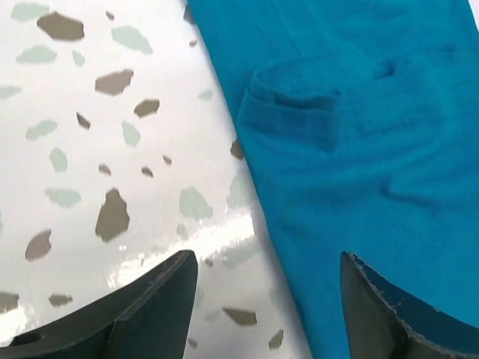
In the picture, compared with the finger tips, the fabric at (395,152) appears higher.
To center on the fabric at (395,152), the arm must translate right.
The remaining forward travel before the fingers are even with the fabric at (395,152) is 0.100 m.
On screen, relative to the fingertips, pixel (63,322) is lower.
